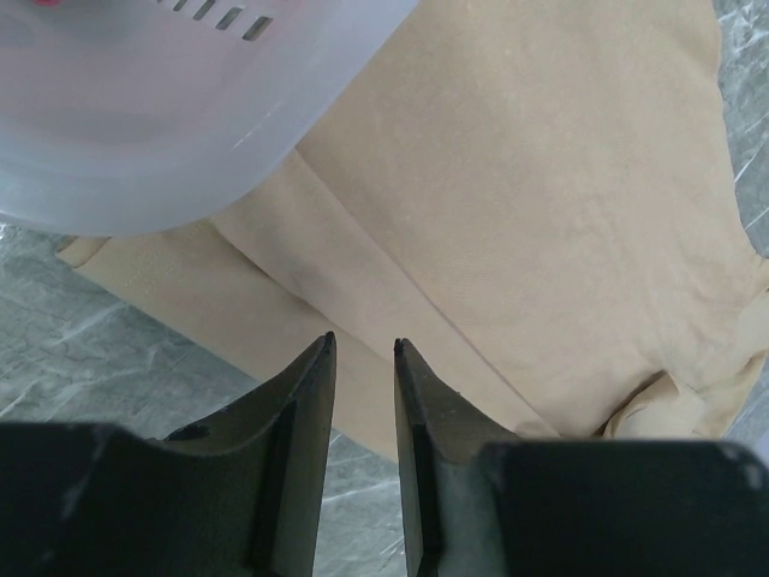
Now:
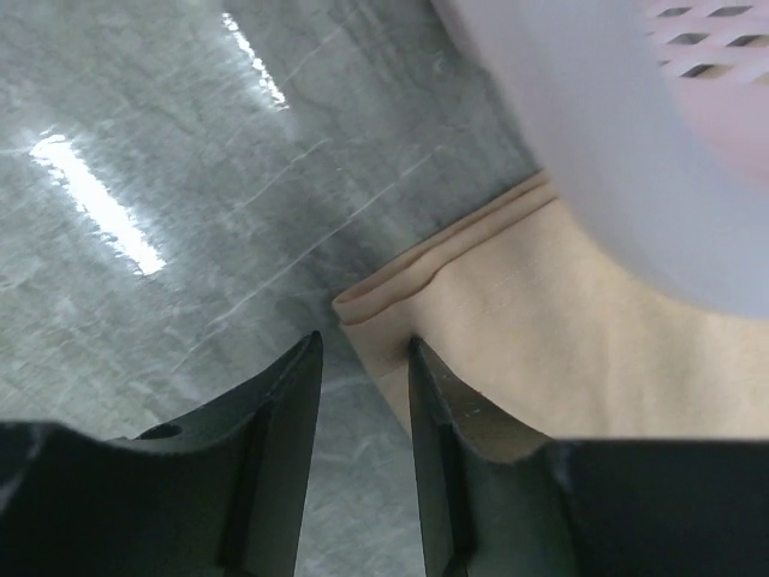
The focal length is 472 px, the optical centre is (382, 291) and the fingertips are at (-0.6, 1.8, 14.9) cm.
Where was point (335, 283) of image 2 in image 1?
[51, 237]
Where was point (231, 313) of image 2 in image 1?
out of view
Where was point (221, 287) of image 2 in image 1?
out of view
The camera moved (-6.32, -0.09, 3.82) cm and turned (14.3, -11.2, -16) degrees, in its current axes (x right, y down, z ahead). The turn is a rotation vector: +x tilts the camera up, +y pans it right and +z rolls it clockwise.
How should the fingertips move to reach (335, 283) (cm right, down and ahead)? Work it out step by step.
Match in image 1: (51, 237)
Lens distortion: small
Without the rotation = (51, 237) rotated by (-14.3, 11.2, 16) degrees = (185, 287)
Parallax in x = 185 - 335 = -150 px
Pixels from centre = 185 - 382 = -197 px
Depth = (focal length * move right - pixels from centre * move ahead) / parallax = (472 * (-6.32) - (-197) * 3.82) / (-150) = (-2983.04 - (-752.54)) / (-150) = -2230.5 / (-150) = 14.9 cm
Right of the camera = (x - centre x) * depth / focal length = (335 - 382) * 14.9 / 472 = -1.5 cm
Down from the camera = (y - centre y) * depth / focal length = (283 - 291) * 14.9 / 472 = -0.3 cm
From the fingertips = (right, down, depth) - fingertips = (-1.5, -0.3, 14.9) - (-0.6, 1.8, 14.9) = (-0.9, -2.1, 0.0) cm
If I closed now, would that point be between the fingertips? no
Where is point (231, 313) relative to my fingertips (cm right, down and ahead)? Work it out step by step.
Match in image 1: out of view, so can't triangulate
Depth by eye: about 14.5 cm
Right of the camera = (x - centre x) * depth / focal length = (231 - 382) * 14.5 / 472 = -4.6 cm
Down from the camera = (y - centre y) * depth / focal length = (313 - 291) * 14.5 / 472 = 0.7 cm
From the fingertips = (right, down, depth) - fingertips = (-4.6, 0.7, 14.5) - (-0.6, 1.8, 14.9) = (-4.0, -1.1, -0.4) cm
If I closed now, would that point be between the fingertips? maybe
